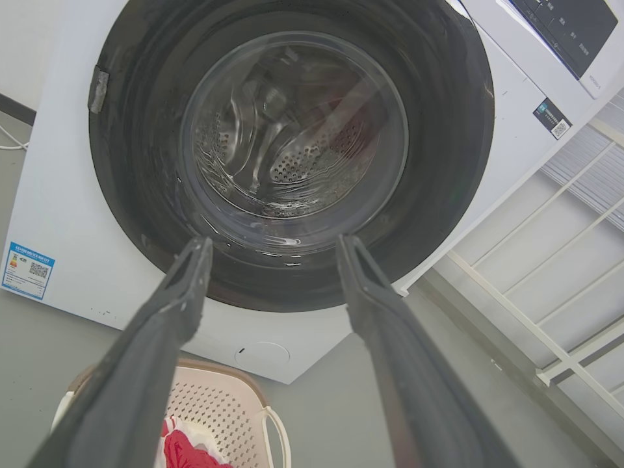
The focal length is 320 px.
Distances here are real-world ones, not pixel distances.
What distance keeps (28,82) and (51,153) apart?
2.323ft

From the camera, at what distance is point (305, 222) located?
556mm

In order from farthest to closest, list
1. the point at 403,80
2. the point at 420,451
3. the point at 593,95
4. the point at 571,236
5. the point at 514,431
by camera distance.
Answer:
1. the point at 571,236
2. the point at 514,431
3. the point at 593,95
4. the point at 403,80
5. the point at 420,451

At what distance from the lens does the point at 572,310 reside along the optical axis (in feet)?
5.536

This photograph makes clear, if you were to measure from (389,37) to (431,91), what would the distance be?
0.267ft

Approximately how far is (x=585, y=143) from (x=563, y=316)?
2.803 ft

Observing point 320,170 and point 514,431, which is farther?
point 514,431

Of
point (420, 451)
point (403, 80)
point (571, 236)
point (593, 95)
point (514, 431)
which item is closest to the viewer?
point (420, 451)

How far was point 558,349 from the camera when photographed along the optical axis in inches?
67.06

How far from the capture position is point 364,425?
0.830 meters

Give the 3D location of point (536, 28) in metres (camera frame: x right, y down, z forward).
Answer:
(0.278, -0.254, 0.400)

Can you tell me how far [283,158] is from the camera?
1.599 ft

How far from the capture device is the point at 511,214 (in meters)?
1.777

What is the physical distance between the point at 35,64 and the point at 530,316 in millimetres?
2360

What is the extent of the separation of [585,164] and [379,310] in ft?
6.581

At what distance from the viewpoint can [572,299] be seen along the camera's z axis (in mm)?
1658

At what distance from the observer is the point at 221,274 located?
1.585 feet

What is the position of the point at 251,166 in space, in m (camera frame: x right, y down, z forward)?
(-0.094, -0.104, 0.485)

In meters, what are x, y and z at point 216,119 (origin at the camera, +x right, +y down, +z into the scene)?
(-0.132, -0.158, 0.425)

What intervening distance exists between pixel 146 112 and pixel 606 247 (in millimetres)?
2016

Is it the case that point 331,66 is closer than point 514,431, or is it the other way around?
point 331,66

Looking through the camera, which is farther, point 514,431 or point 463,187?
point 514,431

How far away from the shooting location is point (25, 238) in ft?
1.450
